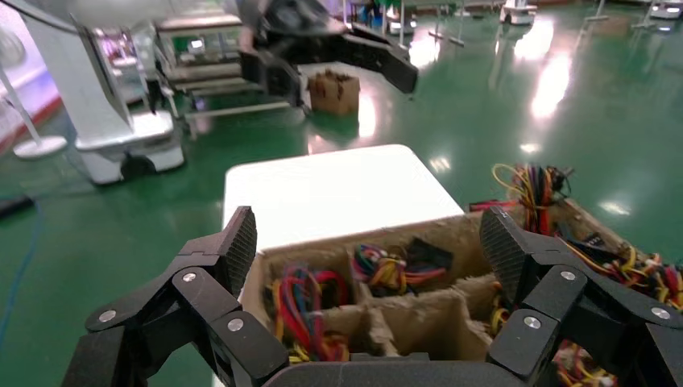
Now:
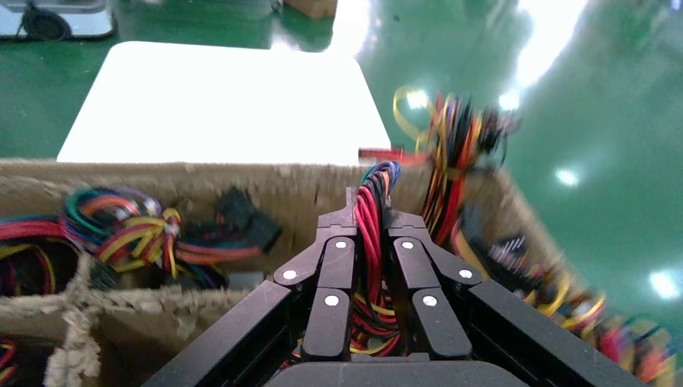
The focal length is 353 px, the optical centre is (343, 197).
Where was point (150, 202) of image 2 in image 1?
[381, 251]
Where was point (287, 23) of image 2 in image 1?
[319, 123]
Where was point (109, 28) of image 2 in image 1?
[181, 159]
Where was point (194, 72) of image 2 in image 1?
[290, 179]
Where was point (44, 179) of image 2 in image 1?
[321, 249]
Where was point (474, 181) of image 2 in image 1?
[552, 209]
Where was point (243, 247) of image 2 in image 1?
[435, 269]
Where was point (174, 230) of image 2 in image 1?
[403, 262]
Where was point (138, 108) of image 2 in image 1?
[261, 213]
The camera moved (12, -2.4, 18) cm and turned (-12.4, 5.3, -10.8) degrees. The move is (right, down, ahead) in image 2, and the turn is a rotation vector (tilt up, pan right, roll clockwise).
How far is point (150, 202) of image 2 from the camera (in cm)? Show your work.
Same point in image 1: (381, 251)
Lens distortion: small
Without the rotation = (381, 251) rotated by (12.4, -5.3, 10.8) degrees = (345, 177)
Disparity in x = 345 - 150 = 195 px
Pixels from centre = 345 - 343 = 2 px
Depth = (focal length * move right - pixels from centre * move ahead) / disparity = (353 * 12 - 2 * 18) / 195 = (4236 - 36) / 195 = 4200 / 195 = 21.5 cm
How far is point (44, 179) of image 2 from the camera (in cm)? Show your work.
Same point in image 1: (321, 249)
Lens distortion: small
Without the rotation = (321, 249) rotated by (12.4, -5.3, 10.8) degrees = (286, 165)
Disparity in x = 286 - 44 = 242 px
Pixels from centre = 286 - 343 = -57 px
Depth = (focal length * move right - pixels from centre * move ahead) / disparity = (353 * 12 - (-57) * 18) / 242 = (4236 - (-1026)) / 242 = 5262 / 242 = 21.7 cm
